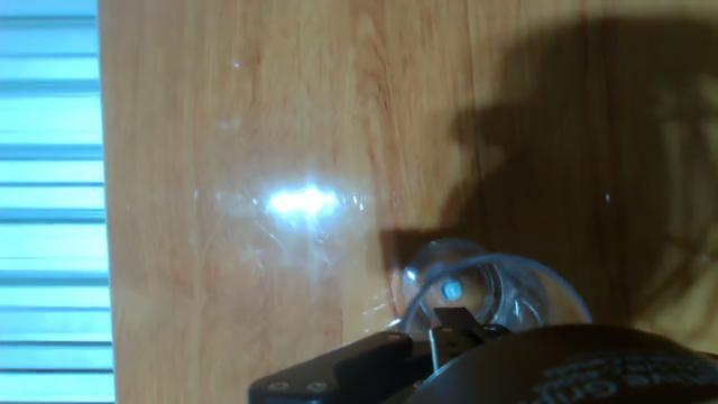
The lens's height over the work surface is 0.360 m.
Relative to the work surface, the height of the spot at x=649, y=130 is 0.000 m.
